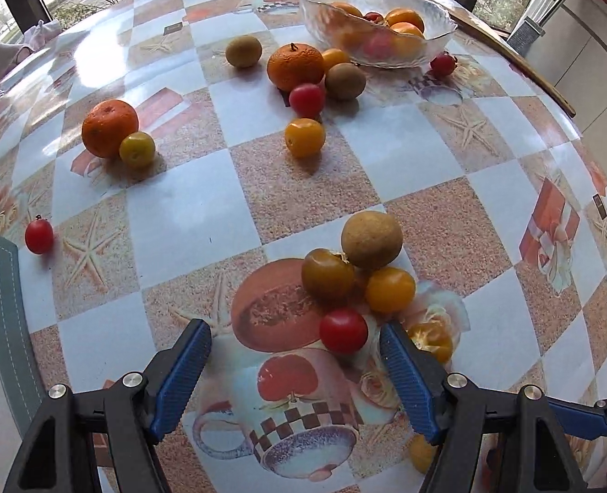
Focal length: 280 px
- How far does the camera sit from the red cherry tomato seen at <343, 331>? No need to be exact. Reply in plain English.
- The camera is 108 mm from the red cherry tomato seen at <343, 331>.
- Of the surface at <122, 455> and the surface at <441, 218>, is the latter farther from the camera? (Y/N)
- Y
- Could you estimate how far the checked tablecloth seen at <182, 206> is from the camera? No need to be exact. Reply in plain English.
- Close to 138 mm.
- What is the distance between the camera and the surface at <454, 180>? No need to be exact. Reply in plain English.
- It's roughly 152 mm from the lens.
- Is the surface at <307, 375> nearer to the point the photo was taken from than the surface at <318, 72>? (Y/N)
- Y
- Depth-wise, the surface at <128, 35> or the surface at <341, 397>: which comes first? Reply in plain English.
- That would be the surface at <341, 397>.
